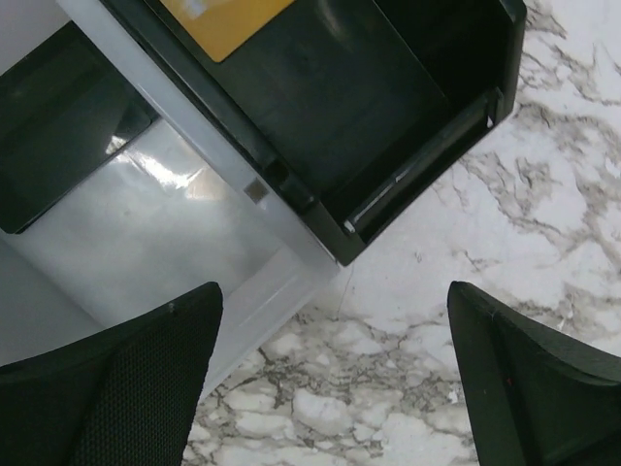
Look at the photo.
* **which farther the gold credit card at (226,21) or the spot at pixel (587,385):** The gold credit card at (226,21)
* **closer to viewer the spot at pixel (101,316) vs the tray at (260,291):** The tray at (260,291)
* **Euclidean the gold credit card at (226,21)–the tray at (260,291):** 13.5 centimeters
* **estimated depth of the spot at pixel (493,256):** 24.9 centimeters
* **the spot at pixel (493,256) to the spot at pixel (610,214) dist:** 8.9 centimeters
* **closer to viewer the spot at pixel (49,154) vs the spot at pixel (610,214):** The spot at pixel (49,154)
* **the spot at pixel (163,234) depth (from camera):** 22.6 centimeters
